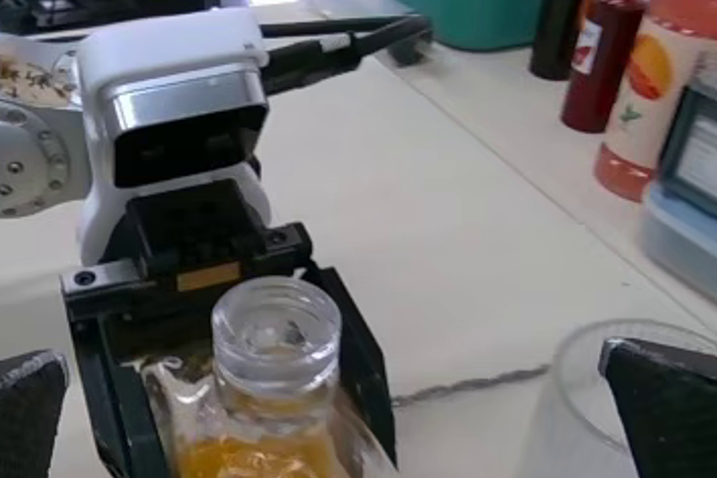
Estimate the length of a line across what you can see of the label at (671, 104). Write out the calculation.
Real size ≈ 7.8 cm
Endpoints: (650, 169), (694, 37)
Size in pixels = sqrt((694 - 650)^2 + (169 - 37)^2) = 139 px
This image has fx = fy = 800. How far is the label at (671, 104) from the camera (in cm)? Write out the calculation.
Depth = focal length * real size / size in pixels = 800 * 7.8 / 139 = 44.9 cm
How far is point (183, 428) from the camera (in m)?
0.192
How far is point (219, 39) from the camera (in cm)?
20.3
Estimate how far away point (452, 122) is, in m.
0.575
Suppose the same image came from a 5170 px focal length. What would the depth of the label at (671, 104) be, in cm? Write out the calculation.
Depth = focal length * real size / size in pixels = 5170 * 7.8 / 139 = 290.1 cm
